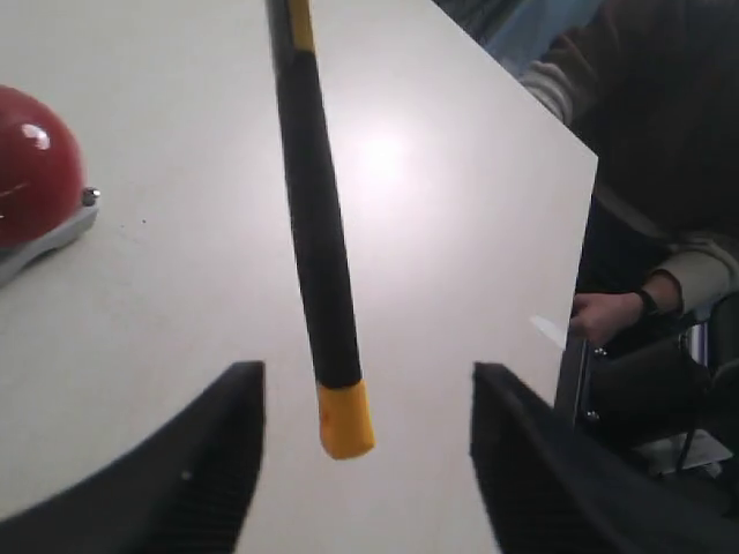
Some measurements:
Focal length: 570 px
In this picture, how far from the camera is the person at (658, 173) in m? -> 0.997 m
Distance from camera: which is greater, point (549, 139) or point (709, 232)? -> point (709, 232)
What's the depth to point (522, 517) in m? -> 0.090 m
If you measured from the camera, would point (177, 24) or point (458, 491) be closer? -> point (458, 491)
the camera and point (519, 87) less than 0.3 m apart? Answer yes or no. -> no
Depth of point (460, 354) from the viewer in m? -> 0.449 m
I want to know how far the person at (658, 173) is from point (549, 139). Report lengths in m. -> 0.361 m
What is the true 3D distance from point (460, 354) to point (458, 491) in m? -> 0.104 m
